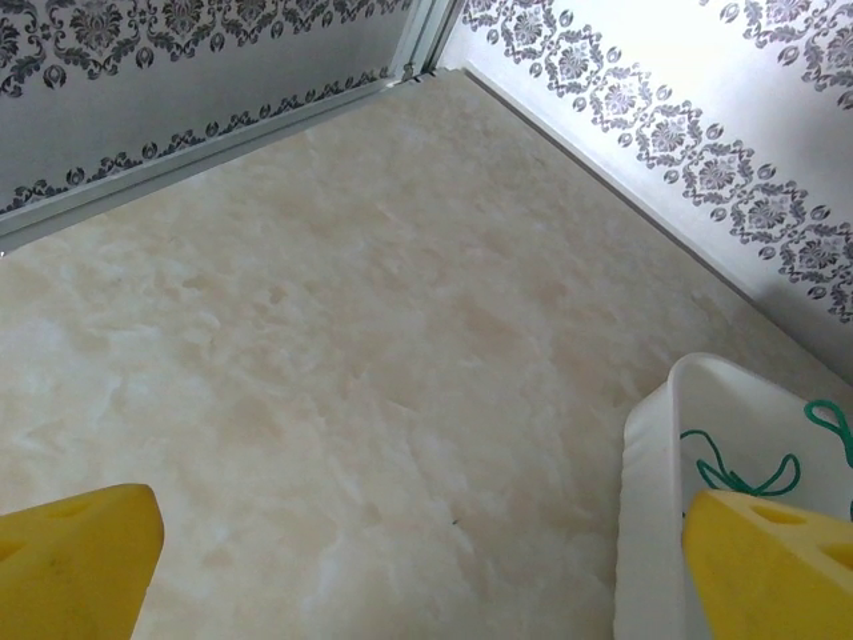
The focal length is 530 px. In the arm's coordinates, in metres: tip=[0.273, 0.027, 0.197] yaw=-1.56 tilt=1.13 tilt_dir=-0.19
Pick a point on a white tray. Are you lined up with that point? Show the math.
White tray: at (756, 420)
Going straight down, the gripper lands at: (258, 629)
Error right in the picture ≈ 0.321 m
Error up in the picture ≈ 0.141 m
Picture right, in the arm's axes = (cos(yaw), sin(yaw)) = (cos(-1.56), sin(-1.56)) = (0.011, -1.000)
Picture up, in the arm's axes = (-sin(yaw), cos(yaw)) = (1.000, 0.011)
Move = error right × picture right + error up × picture up = 0.321 × (0.011, -1.000) + 0.141 × (1.000, 0.011) = (0.145, -0.319) m
Goal = tip + move = (0.273, 0.027) + (0.145, -0.319) = (0.418, -0.292) m
Length of the move = √(0.145² + (-0.319)²) = 0.350 m
Lined up (within 0.02 m)? 0.350 ≥ 0.02, so no
